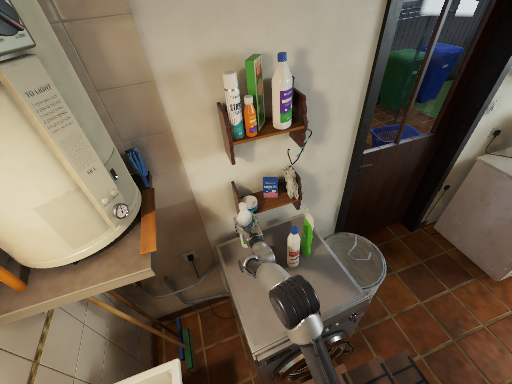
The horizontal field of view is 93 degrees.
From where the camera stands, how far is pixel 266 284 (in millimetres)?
708

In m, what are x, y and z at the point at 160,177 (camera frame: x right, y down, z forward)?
(-0.448, -0.068, 1.141)

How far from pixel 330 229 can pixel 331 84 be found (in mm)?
1157

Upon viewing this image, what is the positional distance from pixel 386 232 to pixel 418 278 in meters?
0.502

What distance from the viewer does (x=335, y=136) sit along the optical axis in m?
1.341

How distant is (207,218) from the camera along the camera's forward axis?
1415mm

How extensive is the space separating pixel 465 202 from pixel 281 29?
7.034ft

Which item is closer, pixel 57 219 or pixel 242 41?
pixel 57 219

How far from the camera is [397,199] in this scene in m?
2.216

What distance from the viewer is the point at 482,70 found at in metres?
1.506

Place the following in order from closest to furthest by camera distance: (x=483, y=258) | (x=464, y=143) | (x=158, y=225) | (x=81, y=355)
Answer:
1. (x=81, y=355)
2. (x=158, y=225)
3. (x=464, y=143)
4. (x=483, y=258)

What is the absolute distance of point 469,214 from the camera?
2054 millimetres

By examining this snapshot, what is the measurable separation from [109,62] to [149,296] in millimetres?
1485

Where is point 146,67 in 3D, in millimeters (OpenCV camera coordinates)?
(-383, -435, 851)

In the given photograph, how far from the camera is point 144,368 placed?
60.34 inches

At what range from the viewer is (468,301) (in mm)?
1915

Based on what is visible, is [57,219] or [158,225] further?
[158,225]

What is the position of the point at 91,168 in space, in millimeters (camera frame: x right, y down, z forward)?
(-432, -62, 639)

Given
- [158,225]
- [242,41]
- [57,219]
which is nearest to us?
[57,219]

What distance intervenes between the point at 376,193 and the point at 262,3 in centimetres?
168.8

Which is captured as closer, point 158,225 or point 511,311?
point 158,225

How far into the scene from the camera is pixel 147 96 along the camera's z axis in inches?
35.80

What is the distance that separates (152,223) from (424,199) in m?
2.280
